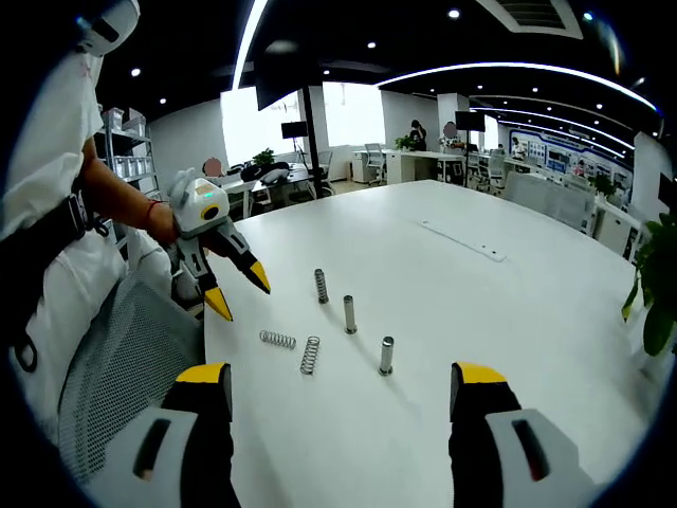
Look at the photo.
**Question:** the depth at the pins at pixel 348,313?
**Answer:** 28 cm.

**Question:** In this picture, how far from the camera is the point at 359,385?
**Answer:** 22 cm.

**Question:** What is the distance between the camera and the point at 232,330?
**Answer:** 31 cm.

**Question:** distance camera the point at 468,383
**Answer:** 10 cm.

**Question:** What distance separates the point at 254,101 from the camera?
**Answer:** 341 cm.

**Question:** What's the camera's distance to the point at 431,163?
**Answer:** 376 cm.

**Question:** Looking at this photo, is the point at 453,158 or the point at 439,105 farther from where the picture was taken?
**Answer:** The point at 439,105.

